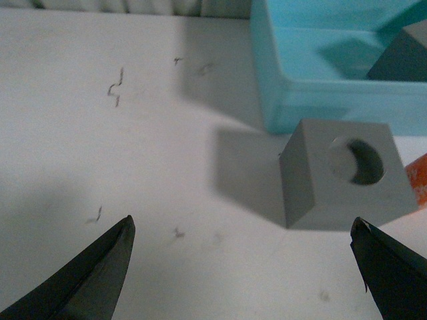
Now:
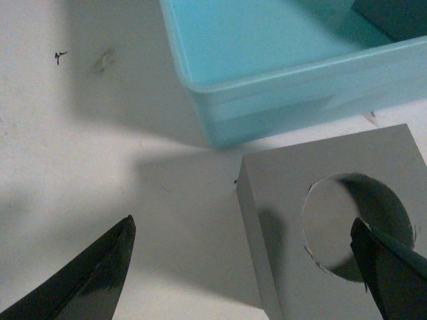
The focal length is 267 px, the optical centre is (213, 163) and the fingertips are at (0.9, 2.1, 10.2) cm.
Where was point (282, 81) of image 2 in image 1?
[329, 86]
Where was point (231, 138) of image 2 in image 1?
[285, 123]
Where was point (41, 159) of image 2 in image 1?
[158, 114]
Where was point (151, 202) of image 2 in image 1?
[224, 154]
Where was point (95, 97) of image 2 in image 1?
[197, 88]
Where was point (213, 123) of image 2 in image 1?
[283, 105]
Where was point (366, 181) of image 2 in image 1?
[363, 146]
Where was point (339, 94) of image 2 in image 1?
[354, 109]
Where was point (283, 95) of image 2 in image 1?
[326, 98]
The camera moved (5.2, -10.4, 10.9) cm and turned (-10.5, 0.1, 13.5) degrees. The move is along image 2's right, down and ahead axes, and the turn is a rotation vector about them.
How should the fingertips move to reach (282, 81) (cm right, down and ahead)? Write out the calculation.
In image 1: (329, 86)
Lens distortion: small
Without the rotation = (329, 86) rotated by (10.5, -0.1, -13.5) degrees = (309, 2)
Shift in y = 2 − 81 = -79 px
Pixels from centre = 2 − 163 = -161 px
Depth = (focal length × move down − pixels from centre × move ahead) ÷ shift = (267 × (-10.4) − (-161) × 10.9) ÷ (-79) = (-2776.8 − (-1754.9)) ÷ (-79) = -1021.9 ÷ (-79) = 12.9 cm
Right of the camera = (x − centre x) × depth ÷ focal length = (282 − 213) × 12.9 ÷ 267 = 3.3 cm
Down from the camera = (y − centre y) × depth ÷ focal length = (81 − 163) × 12.9 ÷ 267 = -4.0 cm
From the fingertips = (right, down, depth) − fingertips = (3.3, -4.0, 12.9) − (0.9, 2.1, 10.2) = (2.4, -6.1, 2.7) cm
Would the fingertips close on that exact spot? no
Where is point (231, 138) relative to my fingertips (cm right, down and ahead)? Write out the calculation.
In image 1: (285, 123)
Lens distortion: small
Without the rotation = (285, 123) rotated by (10.5, -0.1, -13.5) degrees = (270, 55)
Shift in y = 55 − 138 = -83 px
Pixels from centre = 55 − 163 = -108 px
Depth = (focal length × move down − pixels from centre × move ahead) ÷ shift = (267 × (-10.4) − (-108) × 10.9) ÷ (-83) = (-2776.8 − (-1177.2)) ÷ (-83) = -1599.6 ÷ (-83) = 19.3 cm
Right of the camera = (x − centre x) × depth ÷ focal length = (231 − 213) × 19.3 ÷ 267 = 1.3 cm
Down from the camera = (y − centre y) × depth ÷ focal length = (138 − 163) × 19.3 ÷ 267 = -1.8 cm
From the fingertips = (right, down, depth) − fingertips = (1.3, -1.8, 19.3) − (0.9, 2.1, 10.2) = (0.4, -3.9, 9.1) cm
Would the fingertips close on that exact spot? no
